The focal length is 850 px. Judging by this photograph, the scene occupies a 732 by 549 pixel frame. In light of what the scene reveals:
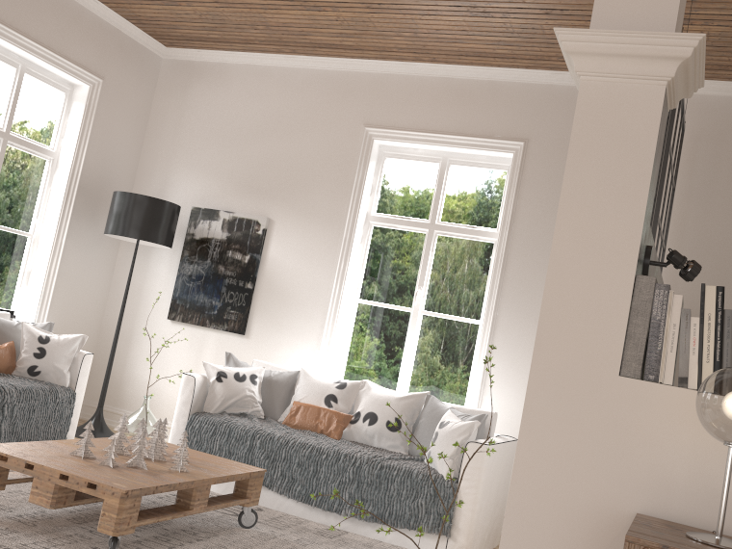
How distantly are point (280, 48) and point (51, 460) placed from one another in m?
3.88

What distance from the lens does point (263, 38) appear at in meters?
6.28

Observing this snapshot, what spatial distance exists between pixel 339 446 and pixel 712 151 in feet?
9.81

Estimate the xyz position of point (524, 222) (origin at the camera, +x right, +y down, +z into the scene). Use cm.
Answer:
(107, -35, 580)

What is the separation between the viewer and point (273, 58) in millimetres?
6639

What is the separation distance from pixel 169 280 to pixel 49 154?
4.30 ft

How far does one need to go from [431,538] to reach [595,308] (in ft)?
8.65

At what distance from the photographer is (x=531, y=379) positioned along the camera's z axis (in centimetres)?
233

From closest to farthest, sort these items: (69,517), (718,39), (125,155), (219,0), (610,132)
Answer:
(610,132), (69,517), (718,39), (219,0), (125,155)

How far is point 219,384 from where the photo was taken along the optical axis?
17.4 feet

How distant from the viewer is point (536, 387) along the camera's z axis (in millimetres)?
2322

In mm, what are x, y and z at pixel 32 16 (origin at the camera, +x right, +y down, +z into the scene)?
(-2261, -1745, 5713)

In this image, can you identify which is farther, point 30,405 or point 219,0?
point 219,0

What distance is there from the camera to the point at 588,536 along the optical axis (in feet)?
7.29

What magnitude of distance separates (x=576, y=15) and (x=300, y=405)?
283 centimetres

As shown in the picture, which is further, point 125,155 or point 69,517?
point 125,155

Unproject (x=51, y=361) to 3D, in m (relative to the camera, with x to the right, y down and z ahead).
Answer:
(-1.89, 0.52, 5.15)

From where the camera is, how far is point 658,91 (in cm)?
232

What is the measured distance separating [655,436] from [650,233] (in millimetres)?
662

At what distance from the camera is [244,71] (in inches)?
267

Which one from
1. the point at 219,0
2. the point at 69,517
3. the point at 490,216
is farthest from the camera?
the point at 490,216

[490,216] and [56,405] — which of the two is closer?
[56,405]

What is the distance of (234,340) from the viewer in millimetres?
6456
